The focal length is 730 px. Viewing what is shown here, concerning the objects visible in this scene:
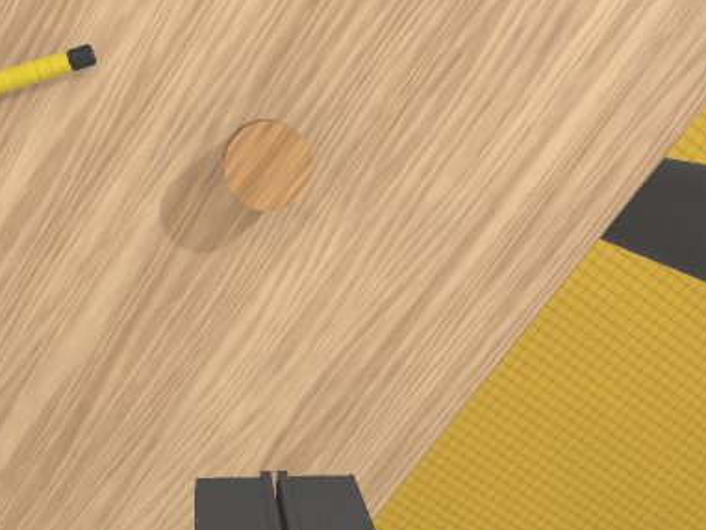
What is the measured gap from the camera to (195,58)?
1.173 ft

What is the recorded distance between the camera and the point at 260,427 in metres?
0.41

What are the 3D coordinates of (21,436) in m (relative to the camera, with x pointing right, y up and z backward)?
(-0.187, -0.097, -0.387)

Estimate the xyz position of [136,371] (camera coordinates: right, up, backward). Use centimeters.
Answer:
(-12.0, -5.9, -39.0)

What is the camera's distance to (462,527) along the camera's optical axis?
144.3cm

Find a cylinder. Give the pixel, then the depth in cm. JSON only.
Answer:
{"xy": [267, 164], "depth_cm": 34.9}

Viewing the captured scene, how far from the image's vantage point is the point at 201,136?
1.204 feet

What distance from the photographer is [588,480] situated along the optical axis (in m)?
1.46

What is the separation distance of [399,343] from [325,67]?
0.504 ft

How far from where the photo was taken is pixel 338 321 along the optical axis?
0.40 metres

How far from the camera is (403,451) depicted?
1.411ft

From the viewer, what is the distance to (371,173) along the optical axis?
1.272 feet
